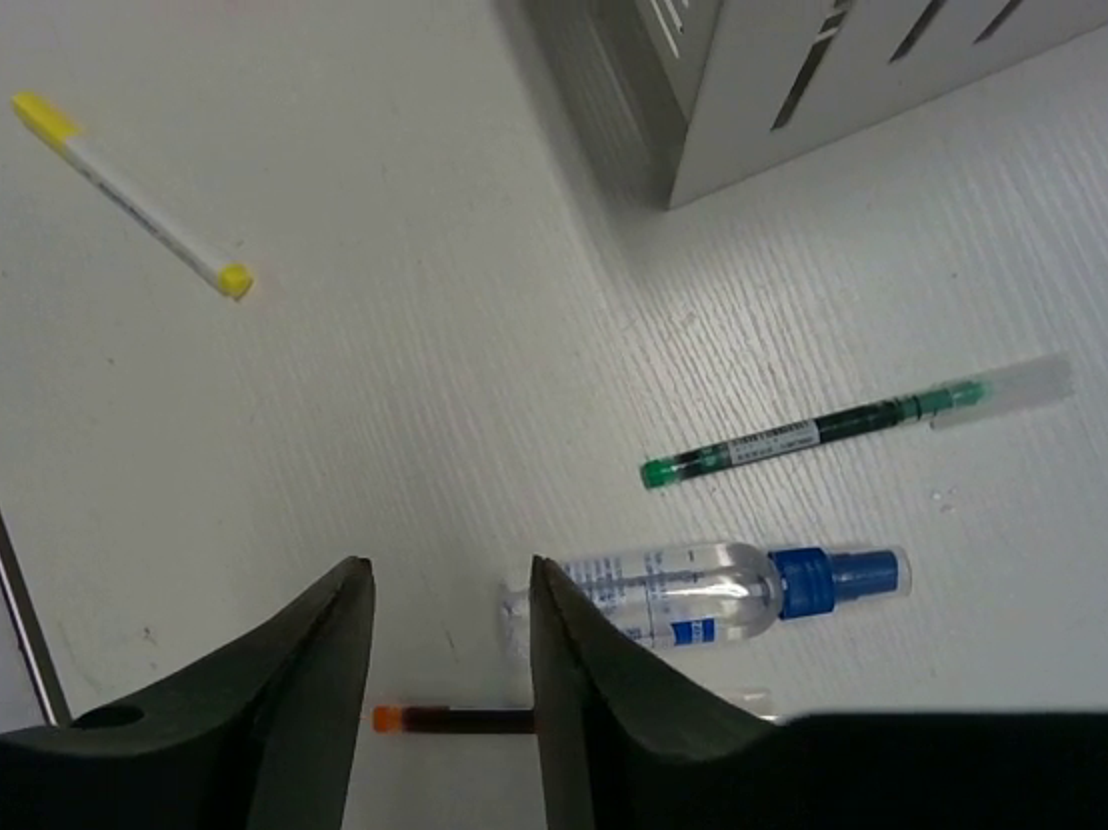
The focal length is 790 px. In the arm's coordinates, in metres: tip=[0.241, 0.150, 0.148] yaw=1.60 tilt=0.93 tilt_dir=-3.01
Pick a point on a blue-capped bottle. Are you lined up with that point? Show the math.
Blue-capped bottle: at (697, 595)
Spot straight below the gripper: (515, 551)
Gap right in the image ≈ 0.061 m
Gap up in the image ≈ -0.013 m
Image right, in the arm's axes = (cos(yaw), sin(yaw)) = (cos(1.60), sin(1.60)) = (-0.029, 1.000)
Image up, in the arm's axes = (-sin(yaw), cos(yaw)) = (-1.000, -0.029)
Move = gap right * image right + gap up * image up = 0.061 * (-0.029, 1.000) + (-0.013) * (-1.000, -0.029) = (0.011, 0.061) m
New position = tip + move = (0.241, 0.150) + (0.011, 0.061) = (0.252, 0.211) m
Distance to move = sqrt(0.011^2 + 0.061^2) = 0.062 m
Lined up (within 0.02 m)? 0.062 >= 0.02, so no
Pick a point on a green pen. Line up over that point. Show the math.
Green pen: at (1039, 381)
Spot straight below the gripper: (515, 551)
Gap right in the image ≈ 0.173 m
Gap up in the image ≈ 0.059 m
Image right, in the arm's axes = (cos(yaw), sin(yaw)) = (cos(1.60), sin(1.60)) = (-0.029, 1.000)
Image up, in the arm's axes = (-sin(yaw), cos(yaw)) = (-1.000, -0.029)
Move = gap right * image right + gap up * image up = 0.173 * (-0.029, 1.000) + 0.059 * (-1.000, -0.029) = (-0.064, 0.171) m
New position = tip + move = (0.241, 0.150) + (-0.064, 0.171) = (0.177, 0.321) m
Distance to move = sqrt((-0.064)^2 + 0.171^2) = 0.183 m
Already lined up (within 0.02 m)? 0.183 >= 0.02, so no
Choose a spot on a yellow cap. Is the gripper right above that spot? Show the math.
Yellow cap: at (39, 115)
Spot straight below the gripper: (515, 551)
Gap right in the image ≈ -0.191 m
Gap up in the image ≈ 0.170 m
Image right, in the arm's axes = (cos(yaw), sin(yaw)) = (cos(1.60), sin(1.60)) = (-0.029, 1.000)
Image up, in the arm's axes = (-sin(yaw), cos(yaw)) = (-1.000, -0.029)
Move = gap right * image right + gap up * image up = -0.191 * (-0.029, 1.000) + 0.170 * (-1.000, -0.029) = (-0.164, -0.196) m
New position = tip + move = (0.241, 0.150) + (-0.164, -0.196) = (0.077, -0.046) m
Distance to move = sqrt((-0.164)^2 + (-0.196)^2) = 0.256 m
Lined up (within 0.02 m)? 0.256 >= 0.02, so no
